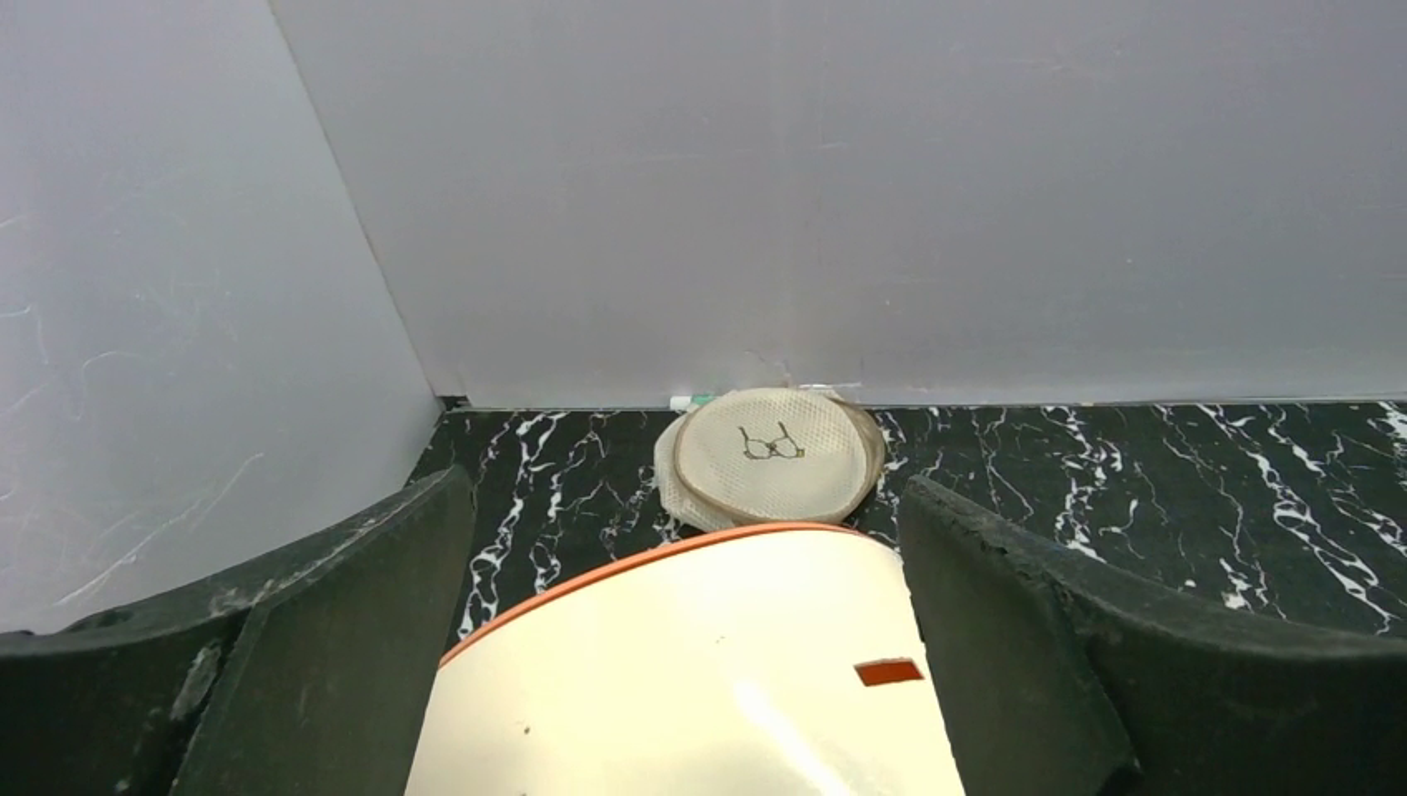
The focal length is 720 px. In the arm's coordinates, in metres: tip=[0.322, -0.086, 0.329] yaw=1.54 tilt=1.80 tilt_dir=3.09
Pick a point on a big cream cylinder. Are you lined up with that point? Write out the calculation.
Big cream cylinder: pixel (697, 680)
Spot straight below the gripper: (712, 688)
Offset right in the picture ≈ -0.004 m
Offset up in the picture ≈ 0.003 m
Picture right, in the arm's axes = (cos(yaw), sin(yaw)) = (cos(1.54), sin(1.54)) = (0.031, 1.000)
Picture up, in the arm's axes = (-sin(yaw), cos(yaw)) = (-1.000, 0.031)
Move = offset right * picture right + offset up * picture up = -0.004 * (0.031, 1.000) + 0.003 * (-1.000, 0.031) = (-0.003, -0.004) m
Target = tip + move = (0.322, -0.086) + (-0.003, -0.004) = (0.319, -0.090) m
Distance to move = sqrt((-0.003)^2 + (-0.004)^2) = 0.005 m
Lined up (within 0.02 m)? 0.005 < 0.02, so yes
